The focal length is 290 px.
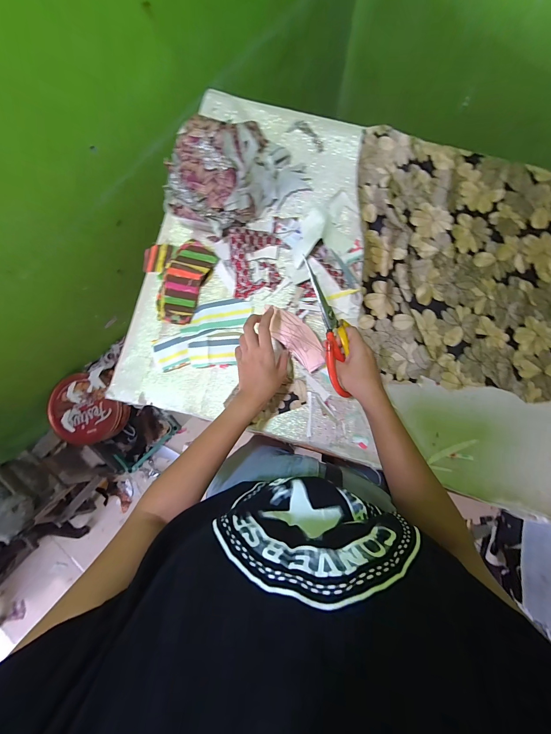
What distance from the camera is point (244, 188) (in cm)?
48.9

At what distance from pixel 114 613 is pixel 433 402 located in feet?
1.648

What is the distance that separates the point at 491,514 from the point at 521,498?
90.4cm

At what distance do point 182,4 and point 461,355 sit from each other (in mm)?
812

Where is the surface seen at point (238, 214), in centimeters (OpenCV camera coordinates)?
(-6.3, -26.2, 50.7)

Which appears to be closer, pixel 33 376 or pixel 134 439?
pixel 33 376

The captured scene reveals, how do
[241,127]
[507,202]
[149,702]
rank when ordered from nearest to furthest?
1. [149,702]
2. [241,127]
3. [507,202]

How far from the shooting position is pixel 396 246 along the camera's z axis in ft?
1.658

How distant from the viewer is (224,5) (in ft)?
1.935

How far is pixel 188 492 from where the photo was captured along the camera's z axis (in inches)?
13.79

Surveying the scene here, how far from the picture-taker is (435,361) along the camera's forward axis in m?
0.506

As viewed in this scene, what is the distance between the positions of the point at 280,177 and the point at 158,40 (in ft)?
1.141

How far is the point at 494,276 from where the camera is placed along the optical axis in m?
0.518

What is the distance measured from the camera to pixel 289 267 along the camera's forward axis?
53.5cm

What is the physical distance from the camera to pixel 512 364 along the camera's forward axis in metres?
0.502

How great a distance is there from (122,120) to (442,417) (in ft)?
2.798

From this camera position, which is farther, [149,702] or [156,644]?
[156,644]

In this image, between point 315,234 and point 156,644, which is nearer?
point 156,644

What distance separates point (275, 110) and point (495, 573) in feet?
5.330

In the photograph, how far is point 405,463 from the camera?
0.358 meters

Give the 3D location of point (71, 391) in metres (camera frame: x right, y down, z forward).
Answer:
(-0.741, 0.090, 1.070)

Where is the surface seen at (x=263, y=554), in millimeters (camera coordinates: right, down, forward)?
(-8, 133, 208)

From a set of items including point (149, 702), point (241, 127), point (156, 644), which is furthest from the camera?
point (241, 127)
